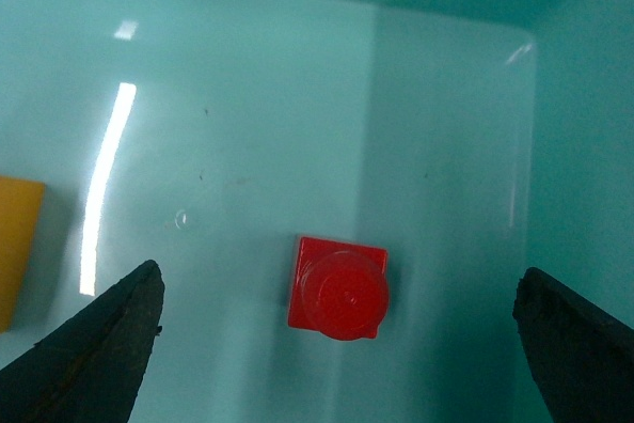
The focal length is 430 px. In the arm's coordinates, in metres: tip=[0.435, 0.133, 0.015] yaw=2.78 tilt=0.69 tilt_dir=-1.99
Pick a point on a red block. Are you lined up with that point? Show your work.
Red block: at (339, 288)
Going straight down, the gripper lands at: (321, 271)
Error right in the picture ≈ 0.005 m
Error up in the picture ≈ -0.005 m
Picture right, in the arm's axes = (cos(yaw), sin(yaw)) = (cos(2.78), sin(2.78)) = (-0.935, 0.354)
Picture up, in the arm's axes = (-sin(yaw), cos(yaw)) = (-0.354, -0.935)
Move = error right × picture right + error up × picture up = 0.005 × (-0.935, 0.354) + (-0.005) × (-0.354, -0.935) = (-0.003, 0.006) m
New position = tip + move = (0.435, 0.133) + (-0.003, 0.006) = (0.432, 0.139) m
Distance to move = √((-0.003)² + 0.006²) = 0.007 m
Lined up (within 0.02 m)? 0.007 < 0.02, so yes
